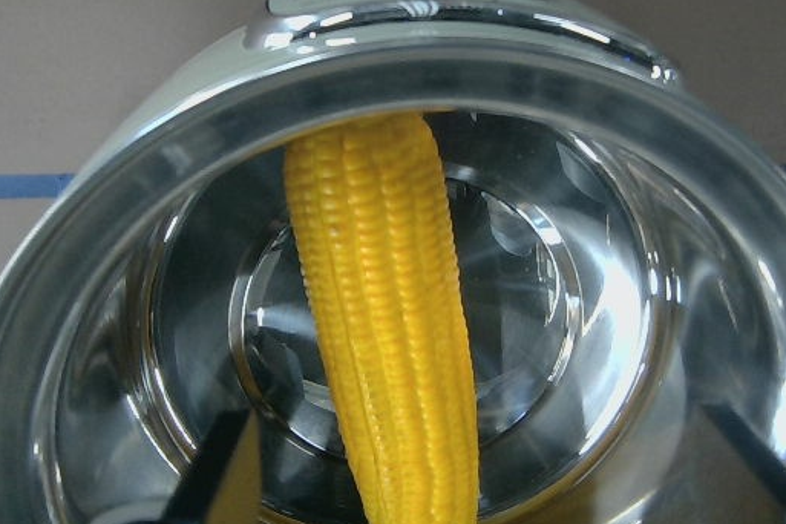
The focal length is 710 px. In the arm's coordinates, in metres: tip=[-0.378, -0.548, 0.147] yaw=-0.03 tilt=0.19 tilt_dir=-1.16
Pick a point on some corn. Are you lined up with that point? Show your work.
Corn: pixel (366, 192)
Where the gripper would land: (438, 305)
Offset right in the image ≈ -0.021 m
Offset up in the image ≈ 0.039 m
Image right, in the arm's axes = (cos(yaw), sin(yaw)) = (cos(-0.03), sin(-0.03)) = (1.000, -0.030)
Image up, in the arm's axes = (-sin(yaw), cos(yaw)) = (0.030, 1.000)
Move = offset right × image right + offset up × image up = -0.021 × (1.000, -0.030) + 0.039 × (0.030, 1.000) = (-0.020, 0.040) m
Target = tip + move = (-0.378, -0.548) + (-0.020, 0.040) = (-0.398, -0.508) m
Distance to move = √((-0.020)² + 0.040²) = 0.045 m
Lined up (within 0.02 m)? 0.045 ≥ 0.02, so no
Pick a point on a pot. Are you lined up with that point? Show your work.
Pot: pixel (651, 276)
Where the gripper would land: (438, 305)
Offset right in the image ≈ 0.080 m
Offset up in the image ≈ -0.009 m, after correcting for the viewing angle (in raw pixels, the point is above the landing spot)
Image right, in the arm's axes = (cos(yaw), sin(yaw)) = (cos(-0.03), sin(-0.03)) = (1.000, -0.030)
Image up, in the arm's axes = (-sin(yaw), cos(yaw)) = (0.030, 1.000)
Move = offset right × image right + offset up × image up = 0.080 × (1.000, -0.030) + (-0.009) × (0.030, 1.000) = (0.080, -0.011) m
Target = tip + move = (-0.378, -0.548) + (0.080, -0.011) = (-0.298, -0.559) m
Distance to move = √(0.080² + (-0.011)²) = 0.081 m
Lined up (within 0.02 m)? 0.081 ≥ 0.02, so no
